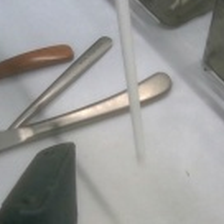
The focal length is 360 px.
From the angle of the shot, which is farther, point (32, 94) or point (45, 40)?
point (45, 40)

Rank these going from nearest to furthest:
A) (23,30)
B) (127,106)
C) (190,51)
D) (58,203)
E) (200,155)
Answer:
(58,203), (200,155), (127,106), (190,51), (23,30)

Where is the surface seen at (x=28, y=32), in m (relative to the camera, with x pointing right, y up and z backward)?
(-0.070, 0.067, -0.313)

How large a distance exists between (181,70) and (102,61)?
0.205 ft

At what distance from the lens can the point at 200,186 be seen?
0.727 ft

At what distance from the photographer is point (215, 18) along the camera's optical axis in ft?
0.81

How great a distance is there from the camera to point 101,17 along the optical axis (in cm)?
32.1

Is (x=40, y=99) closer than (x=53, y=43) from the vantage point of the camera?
Yes

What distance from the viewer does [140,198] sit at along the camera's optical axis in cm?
21.9

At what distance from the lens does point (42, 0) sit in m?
0.34

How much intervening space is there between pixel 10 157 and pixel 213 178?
134 mm

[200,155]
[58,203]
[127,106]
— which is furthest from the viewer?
[127,106]

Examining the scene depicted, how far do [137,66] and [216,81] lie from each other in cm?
6.2

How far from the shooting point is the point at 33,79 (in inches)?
11.06

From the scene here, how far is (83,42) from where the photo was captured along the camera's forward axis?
30.3 centimetres

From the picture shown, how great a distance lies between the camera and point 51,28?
1.032ft

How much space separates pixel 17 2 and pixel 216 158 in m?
0.23

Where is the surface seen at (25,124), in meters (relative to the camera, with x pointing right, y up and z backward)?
(-0.060, -0.009, -0.254)

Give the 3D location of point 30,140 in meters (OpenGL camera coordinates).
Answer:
(-0.055, -0.020, -0.245)

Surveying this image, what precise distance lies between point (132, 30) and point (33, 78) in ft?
0.30

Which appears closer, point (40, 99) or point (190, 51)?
point (40, 99)

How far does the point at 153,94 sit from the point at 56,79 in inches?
2.95

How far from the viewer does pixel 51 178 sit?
0.08m
